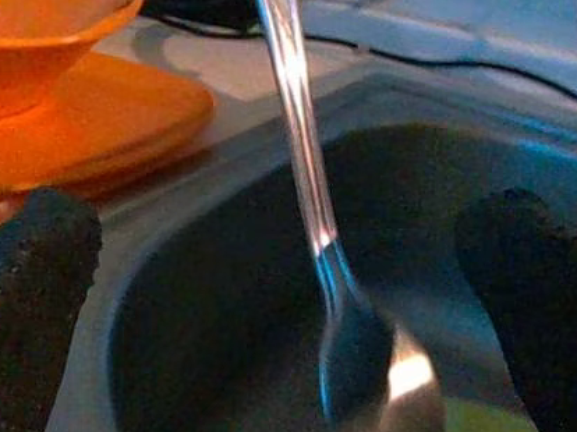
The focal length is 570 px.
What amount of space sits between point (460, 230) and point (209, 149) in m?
0.208

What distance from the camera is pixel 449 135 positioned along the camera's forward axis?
1.241 feet

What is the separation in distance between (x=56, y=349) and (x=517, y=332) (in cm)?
7.0

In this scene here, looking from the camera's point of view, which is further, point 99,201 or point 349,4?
point 349,4

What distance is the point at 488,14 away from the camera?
442mm

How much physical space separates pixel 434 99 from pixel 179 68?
0.188 meters

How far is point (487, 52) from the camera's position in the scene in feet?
1.472

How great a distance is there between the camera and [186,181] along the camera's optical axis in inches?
10.33

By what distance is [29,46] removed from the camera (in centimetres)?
22.7

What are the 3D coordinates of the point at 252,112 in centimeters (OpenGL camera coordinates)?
(-2.3, 6.7, -35.2)

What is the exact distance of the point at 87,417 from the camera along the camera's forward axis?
149mm

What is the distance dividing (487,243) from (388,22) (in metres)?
0.420

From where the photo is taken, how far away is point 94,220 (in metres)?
0.098

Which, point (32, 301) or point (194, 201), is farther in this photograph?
point (194, 201)

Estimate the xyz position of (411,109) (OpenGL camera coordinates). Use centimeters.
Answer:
(8.4, 7.4, -38.8)

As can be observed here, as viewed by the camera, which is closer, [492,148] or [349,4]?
[492,148]

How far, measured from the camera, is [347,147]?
13.82 inches
